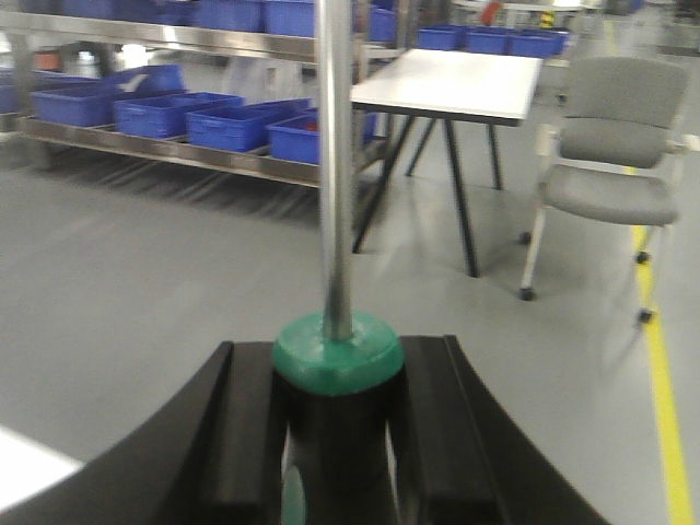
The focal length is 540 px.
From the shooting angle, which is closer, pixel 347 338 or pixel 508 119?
pixel 347 338

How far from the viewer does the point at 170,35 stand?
2345mm

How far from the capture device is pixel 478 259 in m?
2.41

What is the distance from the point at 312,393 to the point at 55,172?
11.579ft

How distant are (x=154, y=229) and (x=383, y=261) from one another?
1.12 metres

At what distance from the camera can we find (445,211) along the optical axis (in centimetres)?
283.9

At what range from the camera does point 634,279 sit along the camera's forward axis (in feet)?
7.54

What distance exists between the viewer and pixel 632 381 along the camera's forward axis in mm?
1755

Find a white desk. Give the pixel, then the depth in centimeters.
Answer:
[448,82], 229.5 centimeters

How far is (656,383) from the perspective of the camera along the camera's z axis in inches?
68.75

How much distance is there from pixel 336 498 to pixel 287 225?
8.517 feet

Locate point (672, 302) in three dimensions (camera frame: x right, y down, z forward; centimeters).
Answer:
(132.4, 25.1, 215.9)

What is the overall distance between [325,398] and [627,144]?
2.36 metres

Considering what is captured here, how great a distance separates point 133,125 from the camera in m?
2.78

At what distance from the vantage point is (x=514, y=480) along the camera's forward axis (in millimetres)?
72

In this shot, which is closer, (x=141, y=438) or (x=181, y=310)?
(x=141, y=438)

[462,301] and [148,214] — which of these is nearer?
[462,301]

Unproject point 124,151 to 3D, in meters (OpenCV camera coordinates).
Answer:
(-1.086, -0.445, 2.754)
